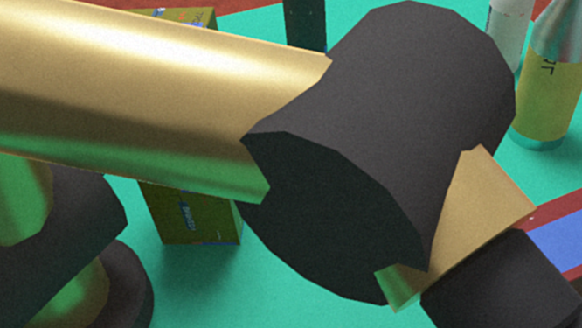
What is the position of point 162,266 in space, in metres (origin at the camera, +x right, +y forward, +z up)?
(-0.119, 0.508, -0.095)

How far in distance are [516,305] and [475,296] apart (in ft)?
0.05

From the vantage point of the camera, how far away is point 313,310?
1.520ft

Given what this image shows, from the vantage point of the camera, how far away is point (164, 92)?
23.4 cm

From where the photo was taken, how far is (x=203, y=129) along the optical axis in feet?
0.77

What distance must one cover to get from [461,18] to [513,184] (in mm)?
86

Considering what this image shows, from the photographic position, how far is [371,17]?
0.28 meters

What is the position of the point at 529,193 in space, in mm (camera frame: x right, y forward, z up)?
(234, 532, -29)

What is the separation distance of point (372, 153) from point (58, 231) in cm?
24.4

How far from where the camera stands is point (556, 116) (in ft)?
1.76

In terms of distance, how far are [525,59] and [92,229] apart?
42.3 cm

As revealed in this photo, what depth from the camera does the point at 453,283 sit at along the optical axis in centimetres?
22.5

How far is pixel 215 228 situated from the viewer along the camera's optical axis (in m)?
0.50

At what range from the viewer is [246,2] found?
7.283ft

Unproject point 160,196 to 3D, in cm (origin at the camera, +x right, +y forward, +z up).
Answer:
(-11.3, 47.5, -2.8)

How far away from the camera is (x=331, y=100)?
0.736 ft
